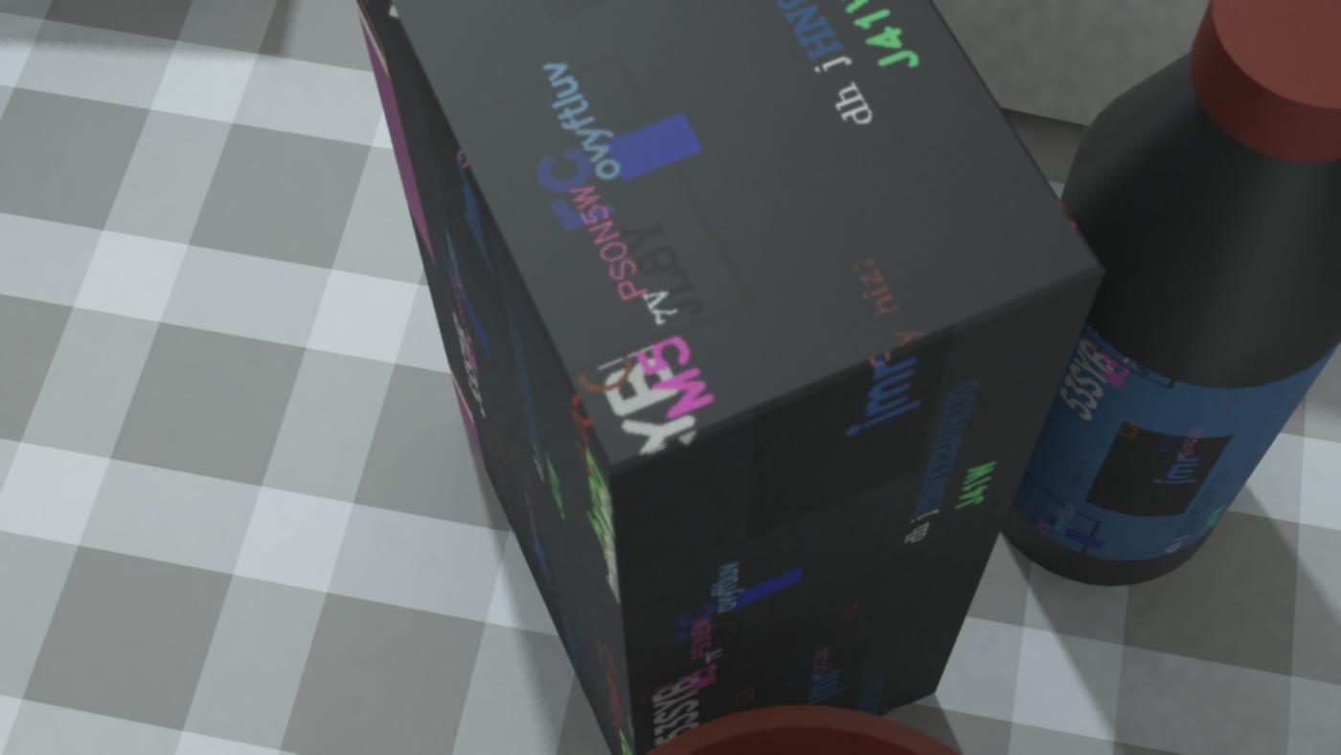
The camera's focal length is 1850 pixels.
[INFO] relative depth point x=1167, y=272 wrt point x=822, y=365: 6.8 cm
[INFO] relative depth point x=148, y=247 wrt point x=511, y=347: 16.6 cm
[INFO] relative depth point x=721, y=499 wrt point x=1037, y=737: -13.7 cm
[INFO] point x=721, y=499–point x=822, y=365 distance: 2.5 cm
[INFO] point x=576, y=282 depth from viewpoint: 21.7 cm
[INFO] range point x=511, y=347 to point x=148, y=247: 19.3 cm
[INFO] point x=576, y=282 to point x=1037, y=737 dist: 18.9 cm
